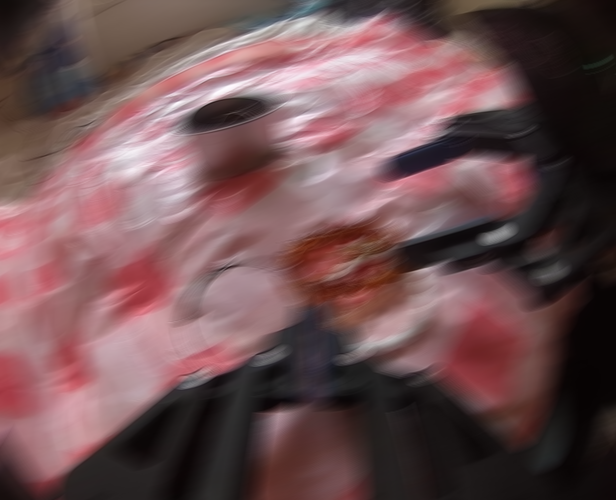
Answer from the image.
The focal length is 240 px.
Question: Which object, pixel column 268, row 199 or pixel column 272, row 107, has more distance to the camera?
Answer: pixel column 272, row 107

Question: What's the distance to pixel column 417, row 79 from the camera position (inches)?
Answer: 13.1

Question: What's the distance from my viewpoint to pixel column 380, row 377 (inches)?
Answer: 2.6

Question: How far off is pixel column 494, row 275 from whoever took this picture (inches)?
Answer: 4.7

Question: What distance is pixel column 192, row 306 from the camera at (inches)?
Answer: 5.4

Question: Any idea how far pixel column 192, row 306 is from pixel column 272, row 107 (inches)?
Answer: 7.6

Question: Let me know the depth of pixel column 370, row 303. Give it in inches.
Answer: 5.1

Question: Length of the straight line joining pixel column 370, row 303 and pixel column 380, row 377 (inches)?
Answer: 2.6

